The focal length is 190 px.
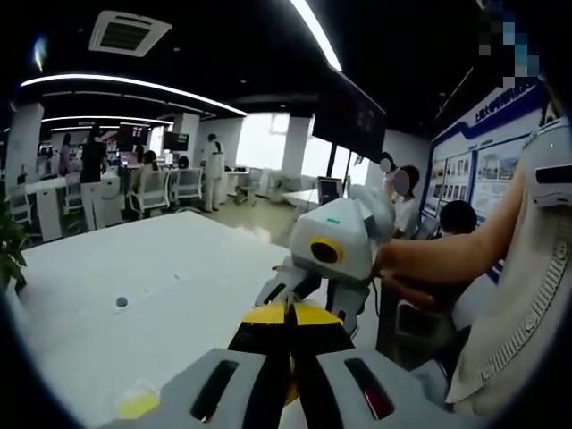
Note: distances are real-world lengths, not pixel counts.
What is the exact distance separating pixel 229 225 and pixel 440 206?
367.3 cm

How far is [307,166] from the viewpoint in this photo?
4.962 m

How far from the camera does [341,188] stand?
3.676ft

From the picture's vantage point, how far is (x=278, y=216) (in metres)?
4.109

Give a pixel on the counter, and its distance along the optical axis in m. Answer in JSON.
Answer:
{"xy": [134, 285], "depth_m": 0.390}

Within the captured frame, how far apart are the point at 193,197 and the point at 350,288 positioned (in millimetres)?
3355

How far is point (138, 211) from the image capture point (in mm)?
1988

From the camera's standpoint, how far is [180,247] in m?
0.685

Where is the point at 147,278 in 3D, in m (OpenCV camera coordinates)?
(-0.445, 0.200, 0.443)

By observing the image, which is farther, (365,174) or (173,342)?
(365,174)

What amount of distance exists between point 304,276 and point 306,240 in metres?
0.047

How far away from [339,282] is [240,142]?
609.6 centimetres

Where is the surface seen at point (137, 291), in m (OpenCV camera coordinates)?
(-0.433, 0.221, 0.374)

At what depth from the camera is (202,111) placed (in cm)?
518.3

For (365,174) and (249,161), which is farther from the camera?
(249,161)

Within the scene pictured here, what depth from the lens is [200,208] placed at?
139.44 inches

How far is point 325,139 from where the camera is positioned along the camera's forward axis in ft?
2.418

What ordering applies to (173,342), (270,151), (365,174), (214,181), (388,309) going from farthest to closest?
(270,151), (365,174), (214,181), (388,309), (173,342)
